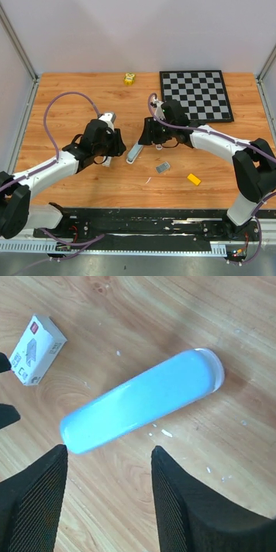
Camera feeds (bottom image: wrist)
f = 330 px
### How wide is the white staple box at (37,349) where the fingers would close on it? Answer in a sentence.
I'd say 3.4 centimeters.

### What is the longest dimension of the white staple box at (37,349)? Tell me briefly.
Roughly 5.8 centimeters.

